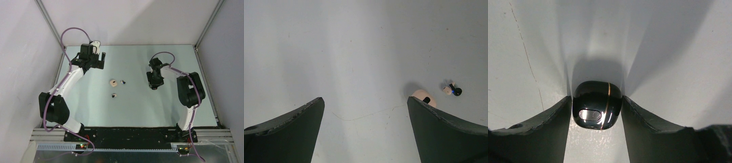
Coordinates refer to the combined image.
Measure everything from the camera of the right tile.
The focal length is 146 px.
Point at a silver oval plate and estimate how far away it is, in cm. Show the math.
Pixel: (590, 115)
Endpoints: (578, 114), (601, 116)
Size in pixels = sqrt((601 - 578)**2 + (116 - 114)**2) = 23 px
True size ~ 2.0 cm
Distance from the camera = focal length * true size / size in pixels = 146 * 2.0 / 23 = 12.7 cm
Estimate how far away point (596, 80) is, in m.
0.138
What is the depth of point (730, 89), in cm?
14.3
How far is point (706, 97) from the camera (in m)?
0.149
